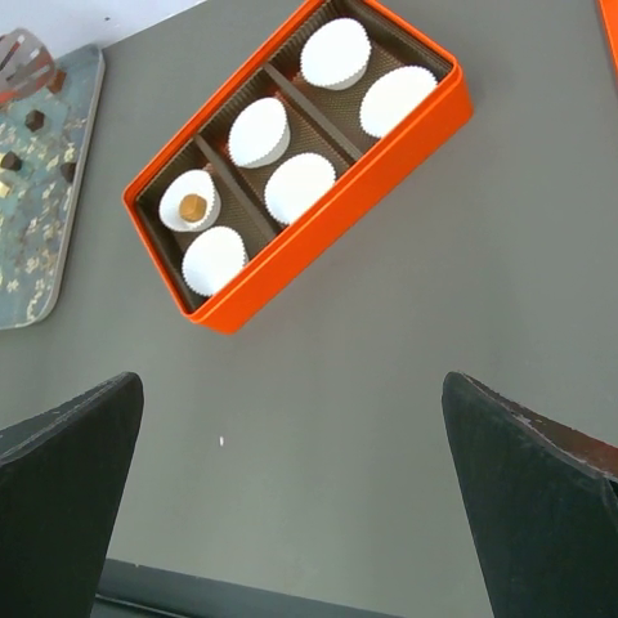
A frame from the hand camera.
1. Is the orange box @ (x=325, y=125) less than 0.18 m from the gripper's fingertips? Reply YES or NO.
NO.
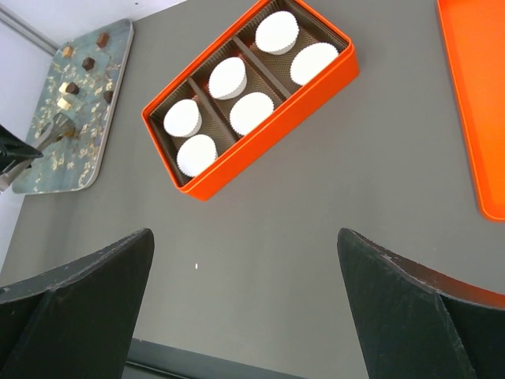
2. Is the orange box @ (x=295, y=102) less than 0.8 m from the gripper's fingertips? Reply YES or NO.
YES.
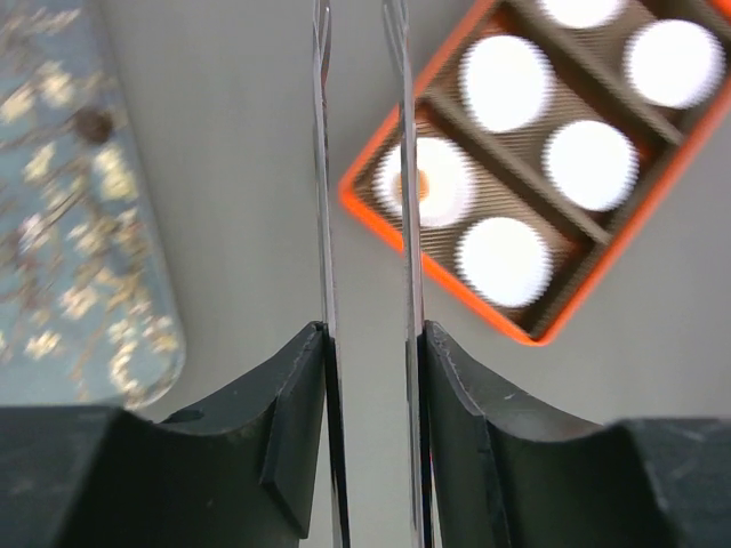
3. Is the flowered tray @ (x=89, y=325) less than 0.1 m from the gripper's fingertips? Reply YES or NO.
NO.
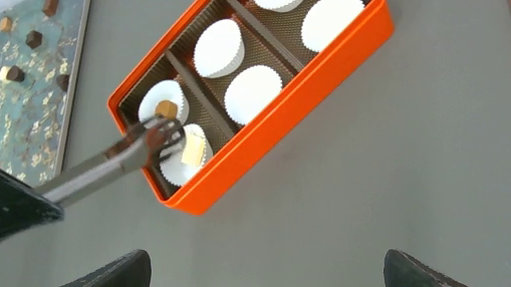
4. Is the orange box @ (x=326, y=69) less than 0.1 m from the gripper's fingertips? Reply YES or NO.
NO.
